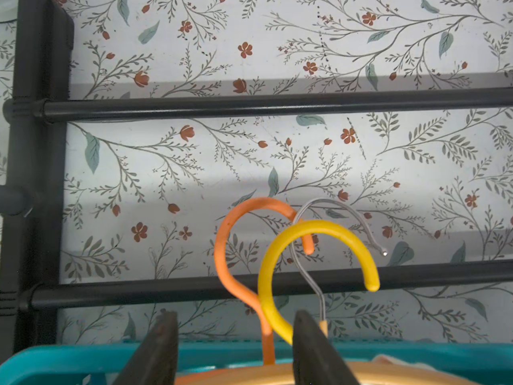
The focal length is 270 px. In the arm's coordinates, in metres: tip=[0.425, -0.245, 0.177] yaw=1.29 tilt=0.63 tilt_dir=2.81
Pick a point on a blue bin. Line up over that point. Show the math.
Blue bin: pixel (48, 374)
Going straight down, the gripper lands at: (235, 257)
Offset right in the image ≈ -0.111 m
Offset up in the image ≈ -0.049 m
Image right, in the arm's axes = (cos(yaw), sin(yaw)) = (cos(1.29), sin(1.29)) = (0.277, 0.961)
Image up, in the arm's axes = (-sin(yaw), cos(yaw)) = (-0.961, 0.277)
Move = offset right · image right + offset up · image up = -0.111 · (0.277, 0.961) + (-0.049) · (-0.961, 0.277) = (0.016, -0.120) m
Goal = tip + move = (0.425, -0.245) + (0.016, -0.120) = (0.441, -0.365) m
Length of the move = √(0.016² + (-0.120)²) = 0.121 m
Lined up before the move (within 0.02 m)? 0.121 ≥ 0.02, so no
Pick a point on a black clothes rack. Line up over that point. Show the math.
Black clothes rack: pixel (24, 314)
Going straight down, the gripper lands at: (235, 257)
Offset right in the image ≈ -0.175 m
Offset up in the image ≈ -0.038 m
Image right, in the arm's axes = (cos(yaw), sin(yaw)) = (cos(1.29), sin(1.29)) = (0.277, 0.961)
Image up, in the arm's axes = (-sin(yaw), cos(yaw)) = (-0.961, 0.277)
Move = offset right · image right + offset up · image up = -0.175 · (0.277, 0.961) + (-0.038) · (-0.961, 0.277) = (-0.012, -0.179) m
Goal = tip + move = (0.425, -0.245) + (-0.012, -0.179) = (0.413, -0.424) m
Length of the move = √((-0.012)² + (-0.179)²) = 0.179 m
Lined up before the move (within 0.02 m)? 0.179 ≥ 0.02, so no
